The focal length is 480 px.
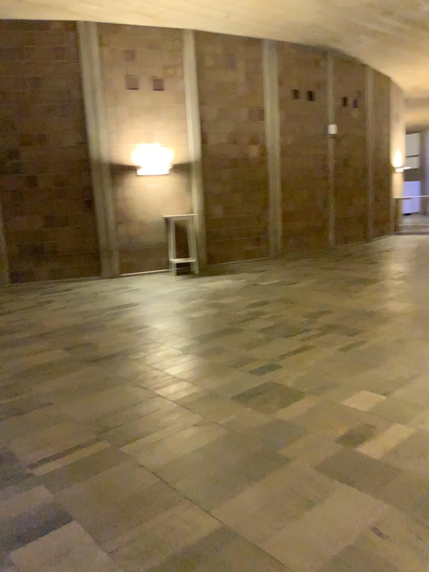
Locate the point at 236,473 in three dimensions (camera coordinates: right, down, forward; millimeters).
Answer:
(118, 979, 2400)

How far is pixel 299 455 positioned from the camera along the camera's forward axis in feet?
8.32

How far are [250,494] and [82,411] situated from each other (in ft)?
4.80

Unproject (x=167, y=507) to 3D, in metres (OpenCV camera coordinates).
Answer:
(-0.21, 1.04, 2.17)

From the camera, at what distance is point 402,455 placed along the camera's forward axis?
248cm

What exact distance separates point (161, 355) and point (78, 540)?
237 cm

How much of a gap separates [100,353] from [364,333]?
8.39 feet

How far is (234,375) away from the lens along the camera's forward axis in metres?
3.75

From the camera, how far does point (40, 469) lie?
8.32 ft

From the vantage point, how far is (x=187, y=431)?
9.43ft

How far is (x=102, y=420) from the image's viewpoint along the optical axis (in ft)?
10.1

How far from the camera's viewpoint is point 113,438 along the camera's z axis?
284 cm

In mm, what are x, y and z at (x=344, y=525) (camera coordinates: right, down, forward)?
(543, 1021, 1979)

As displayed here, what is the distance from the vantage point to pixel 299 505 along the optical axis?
2.13m

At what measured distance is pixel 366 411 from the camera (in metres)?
3.01

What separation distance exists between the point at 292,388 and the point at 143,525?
1645 millimetres
